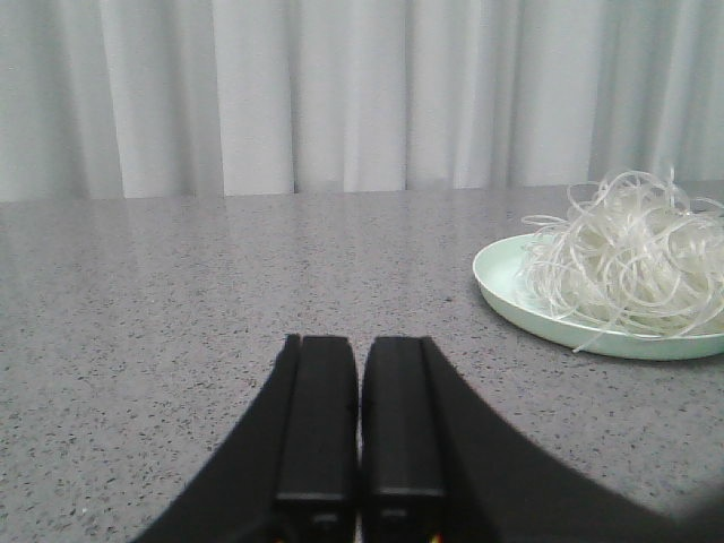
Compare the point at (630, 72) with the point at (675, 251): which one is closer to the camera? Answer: the point at (675, 251)
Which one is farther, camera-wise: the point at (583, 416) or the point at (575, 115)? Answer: the point at (575, 115)
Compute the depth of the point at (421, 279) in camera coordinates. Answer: 43.2 cm
